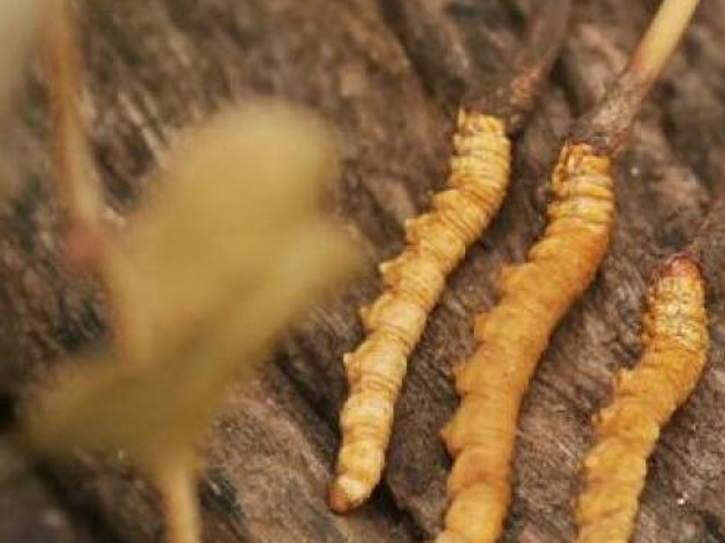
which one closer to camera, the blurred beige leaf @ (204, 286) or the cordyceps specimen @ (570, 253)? the blurred beige leaf
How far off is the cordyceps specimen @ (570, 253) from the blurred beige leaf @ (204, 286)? 6.7 centimetres
